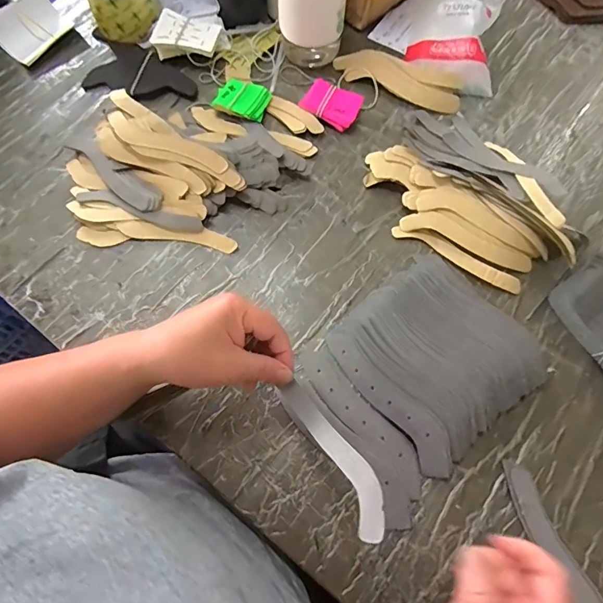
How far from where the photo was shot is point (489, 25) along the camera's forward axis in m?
0.577

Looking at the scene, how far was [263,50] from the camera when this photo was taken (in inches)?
22.29

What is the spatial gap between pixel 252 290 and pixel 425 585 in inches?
12.21

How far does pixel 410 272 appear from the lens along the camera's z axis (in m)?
0.448

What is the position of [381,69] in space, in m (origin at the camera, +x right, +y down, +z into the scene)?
(0.104, -0.300, 0.550)

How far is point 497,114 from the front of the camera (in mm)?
539

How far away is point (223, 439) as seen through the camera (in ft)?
1.274

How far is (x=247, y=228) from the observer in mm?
477

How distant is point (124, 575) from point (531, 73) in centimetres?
70.1

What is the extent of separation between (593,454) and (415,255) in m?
0.253

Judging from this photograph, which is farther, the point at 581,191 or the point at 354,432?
the point at 581,191

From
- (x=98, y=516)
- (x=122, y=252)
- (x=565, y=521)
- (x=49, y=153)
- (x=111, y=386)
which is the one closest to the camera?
(x=98, y=516)

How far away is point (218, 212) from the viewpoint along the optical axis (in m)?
0.481

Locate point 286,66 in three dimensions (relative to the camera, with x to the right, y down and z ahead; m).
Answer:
(-0.020, -0.314, 0.567)

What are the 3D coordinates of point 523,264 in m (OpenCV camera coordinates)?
(0.241, -0.039, 0.456)

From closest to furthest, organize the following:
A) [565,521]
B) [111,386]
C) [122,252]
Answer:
[111,386]
[565,521]
[122,252]

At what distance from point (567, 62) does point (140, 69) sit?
0.571 metres

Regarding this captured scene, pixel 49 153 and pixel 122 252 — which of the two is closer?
pixel 122 252

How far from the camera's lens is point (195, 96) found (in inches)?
21.59

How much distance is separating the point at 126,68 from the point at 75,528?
0.550 m

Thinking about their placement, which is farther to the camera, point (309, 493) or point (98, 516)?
point (309, 493)

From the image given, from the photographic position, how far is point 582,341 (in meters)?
0.416

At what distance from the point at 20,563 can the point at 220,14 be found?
2.110 feet
